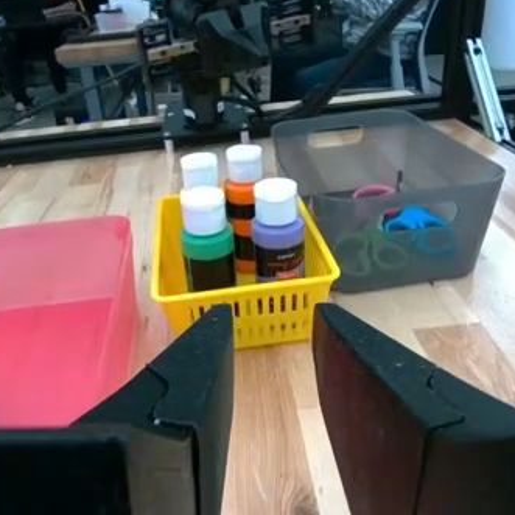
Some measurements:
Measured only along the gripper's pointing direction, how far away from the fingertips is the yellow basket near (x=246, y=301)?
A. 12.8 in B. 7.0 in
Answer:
B. 7.0 in
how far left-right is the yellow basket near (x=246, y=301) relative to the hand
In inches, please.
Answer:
0.1 in to the left
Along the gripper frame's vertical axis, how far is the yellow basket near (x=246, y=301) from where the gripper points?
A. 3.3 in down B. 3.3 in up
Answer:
A. 3.3 in down
